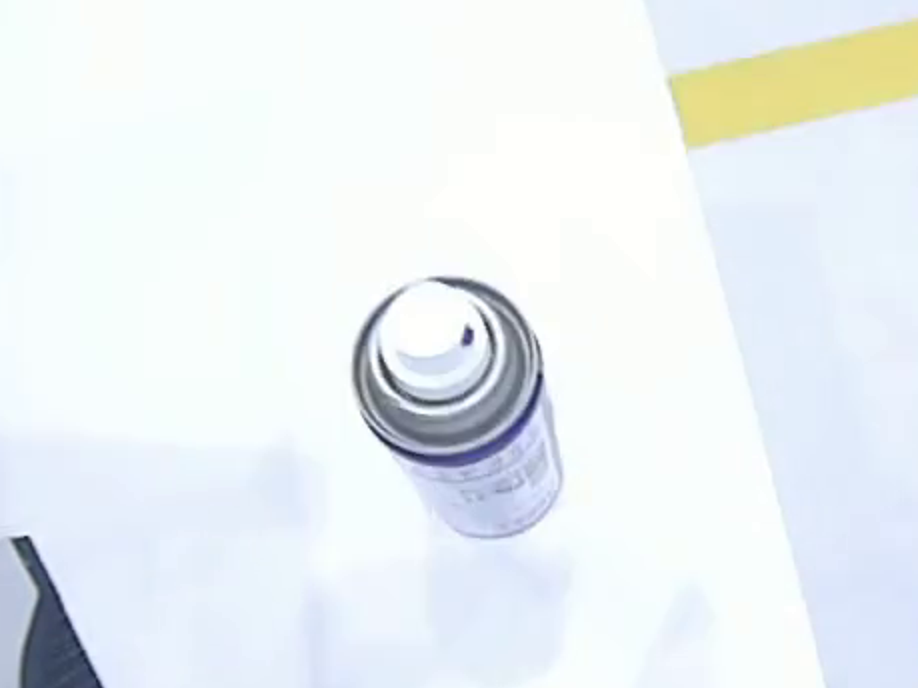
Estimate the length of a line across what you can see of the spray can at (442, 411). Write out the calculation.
Real span ≈ 4.1 cm
Opposite edges: (369, 424), (546, 394)
Apparent span = √((546 - 369)² + (424 - 394)²) = 180 px
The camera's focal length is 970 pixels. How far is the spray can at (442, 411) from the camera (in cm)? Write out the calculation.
Depth = focal length × real span / apparent span = 970 × 4.1 / 180 = 22.1 cm
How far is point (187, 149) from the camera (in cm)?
34.6
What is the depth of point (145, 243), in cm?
33.8
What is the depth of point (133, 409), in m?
0.323
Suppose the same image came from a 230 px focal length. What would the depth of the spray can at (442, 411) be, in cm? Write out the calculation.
Depth = focal length × real span / apparent span = 230 × 4.1 / 180 = 5.2 cm
